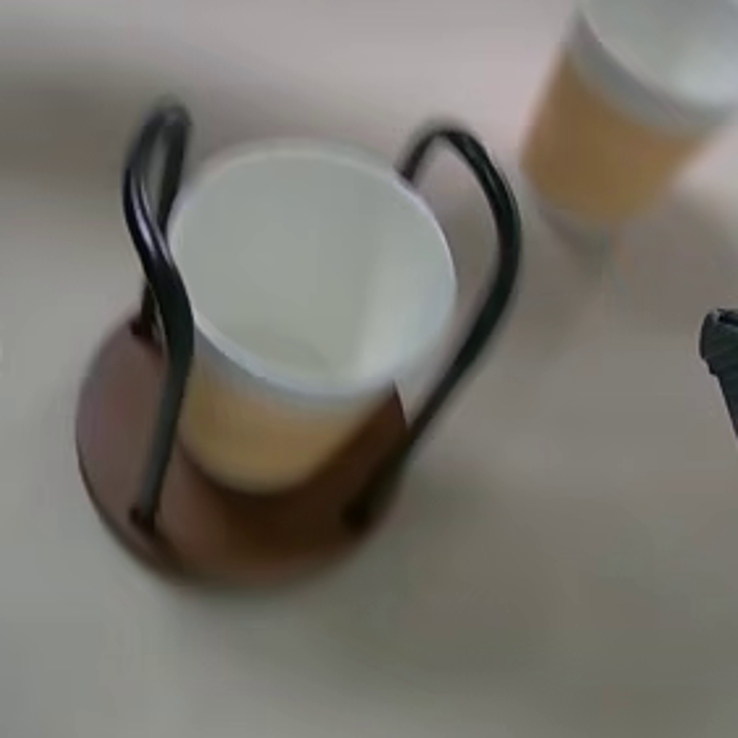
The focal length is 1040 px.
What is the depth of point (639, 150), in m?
0.362
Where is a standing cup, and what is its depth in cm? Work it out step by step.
Pixel: (642, 105)
Edges: (560, 50), (702, 149)
Size in the image = sqrt((702 - 560)^2 + (149 - 50)^2) = 173 px
Real size: about 5.9 cm
Depth = focal length * real size / size in the image = 1040 * 5.9 / 173 = 35.5 cm
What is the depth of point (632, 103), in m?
0.348
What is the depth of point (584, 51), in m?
0.351
